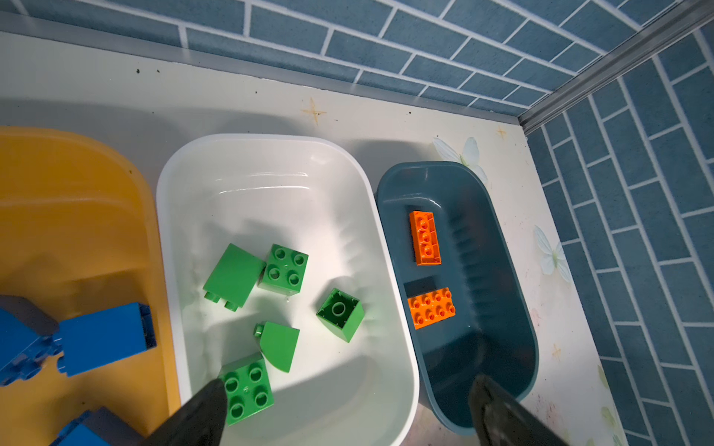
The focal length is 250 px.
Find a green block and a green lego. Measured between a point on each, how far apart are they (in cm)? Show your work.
Green block: at (234, 276), depth ≈ 19.5 cm
Green lego: at (283, 274), depth ≈ 20.4 cm
Difference in the image plane ≈ 3.6 cm
Depth difference = 20.4 - 19.5 = 0.9 cm
Distance = √(difference in the image plane² + depth difference²) = √(3.6² + 0.9²) = 3.7 cm
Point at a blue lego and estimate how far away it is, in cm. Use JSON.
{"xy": [100, 338], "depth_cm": 15.6}
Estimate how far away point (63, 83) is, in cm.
20.9
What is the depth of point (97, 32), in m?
0.243
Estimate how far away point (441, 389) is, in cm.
28.4
